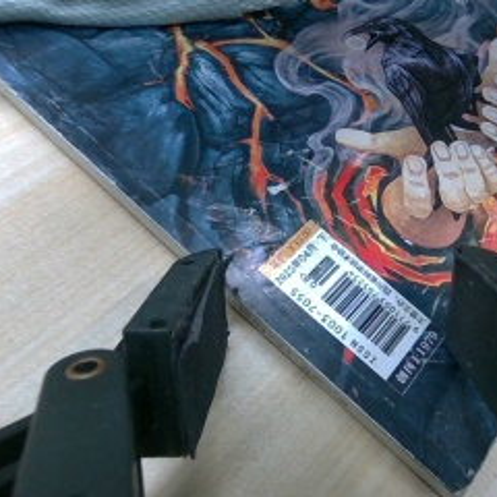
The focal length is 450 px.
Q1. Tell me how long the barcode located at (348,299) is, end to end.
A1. 0.019 m

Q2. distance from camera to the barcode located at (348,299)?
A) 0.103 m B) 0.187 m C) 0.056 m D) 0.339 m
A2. A

